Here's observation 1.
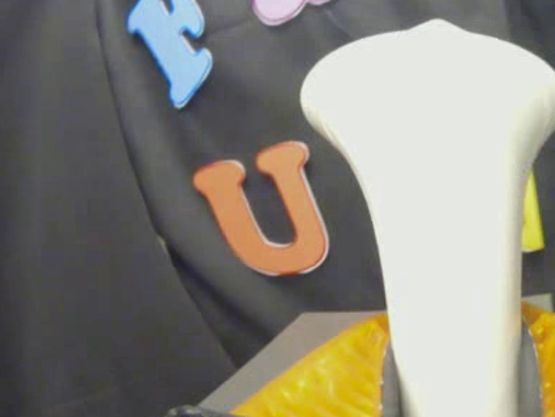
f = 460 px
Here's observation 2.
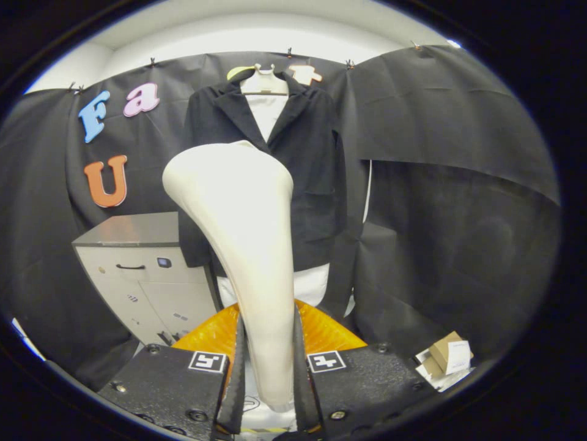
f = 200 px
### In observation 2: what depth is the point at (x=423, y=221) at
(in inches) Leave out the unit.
26.3

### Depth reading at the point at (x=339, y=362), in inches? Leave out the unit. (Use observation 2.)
2.3

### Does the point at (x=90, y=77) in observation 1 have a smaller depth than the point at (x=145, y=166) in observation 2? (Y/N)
N

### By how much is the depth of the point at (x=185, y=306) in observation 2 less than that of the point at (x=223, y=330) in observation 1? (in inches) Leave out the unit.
24.3

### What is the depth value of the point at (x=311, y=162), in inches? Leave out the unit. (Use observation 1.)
33.8

